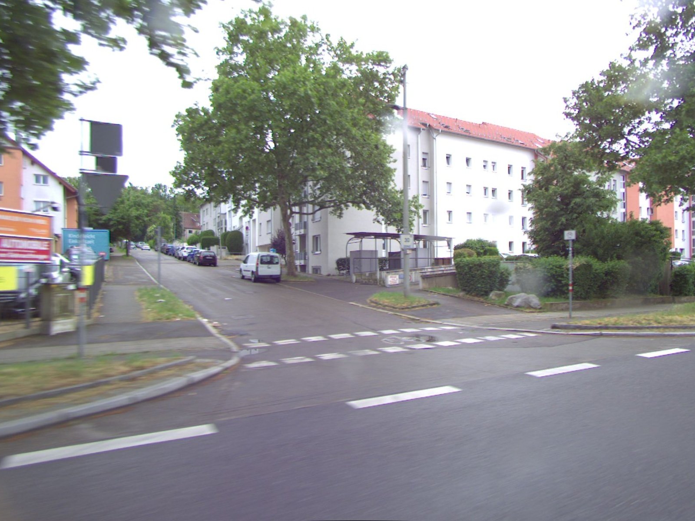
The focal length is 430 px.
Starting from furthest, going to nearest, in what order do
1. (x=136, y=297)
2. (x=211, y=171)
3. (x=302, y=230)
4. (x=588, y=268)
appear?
(x=302, y=230)
(x=211, y=171)
(x=588, y=268)
(x=136, y=297)

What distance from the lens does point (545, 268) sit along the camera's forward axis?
1865 cm

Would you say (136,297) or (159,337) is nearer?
(159,337)

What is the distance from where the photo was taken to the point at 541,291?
19135 millimetres

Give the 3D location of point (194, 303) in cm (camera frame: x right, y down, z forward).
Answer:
(-567, 153, 1607)

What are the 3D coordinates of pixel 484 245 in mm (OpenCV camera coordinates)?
(11311, -1200, 35045)

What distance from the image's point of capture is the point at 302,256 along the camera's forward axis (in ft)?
133

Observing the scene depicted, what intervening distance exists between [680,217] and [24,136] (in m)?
80.2

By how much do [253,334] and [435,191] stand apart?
1302 inches

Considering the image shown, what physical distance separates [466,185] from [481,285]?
26.6 m

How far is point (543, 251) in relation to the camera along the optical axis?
23.4 metres

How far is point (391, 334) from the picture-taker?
10296 millimetres

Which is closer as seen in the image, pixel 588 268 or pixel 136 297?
pixel 136 297

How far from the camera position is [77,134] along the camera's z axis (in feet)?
26.0

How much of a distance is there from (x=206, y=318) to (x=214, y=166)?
43.8 feet

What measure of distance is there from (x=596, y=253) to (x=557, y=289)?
11.8 feet

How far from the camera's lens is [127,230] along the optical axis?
170 feet

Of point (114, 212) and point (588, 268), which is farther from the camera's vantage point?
point (114, 212)

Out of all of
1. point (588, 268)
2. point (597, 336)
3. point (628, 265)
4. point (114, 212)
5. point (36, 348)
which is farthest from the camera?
point (114, 212)

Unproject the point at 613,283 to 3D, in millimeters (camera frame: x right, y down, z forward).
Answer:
(12317, 1026, 19418)

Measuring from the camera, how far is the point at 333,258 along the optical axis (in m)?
34.9

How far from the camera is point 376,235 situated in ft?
104

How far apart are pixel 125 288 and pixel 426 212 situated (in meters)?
28.4
